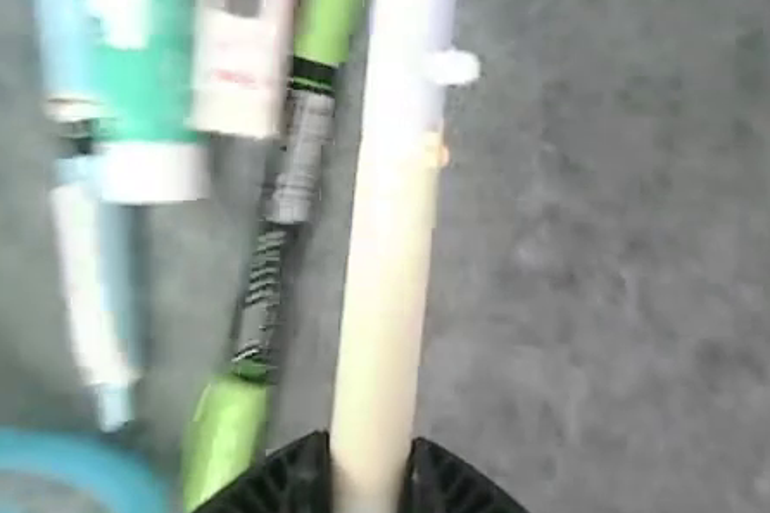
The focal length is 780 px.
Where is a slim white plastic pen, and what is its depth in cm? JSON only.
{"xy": [397, 182], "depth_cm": 12.3}
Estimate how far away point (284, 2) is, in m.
0.16
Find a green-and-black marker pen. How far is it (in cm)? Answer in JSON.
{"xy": [282, 216], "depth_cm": 17.9}
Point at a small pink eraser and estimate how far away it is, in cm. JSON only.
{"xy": [244, 19], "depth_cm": 15.9}
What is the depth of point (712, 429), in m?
0.20
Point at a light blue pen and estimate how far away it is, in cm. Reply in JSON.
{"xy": [87, 253], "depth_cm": 17.9}
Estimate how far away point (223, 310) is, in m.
0.19
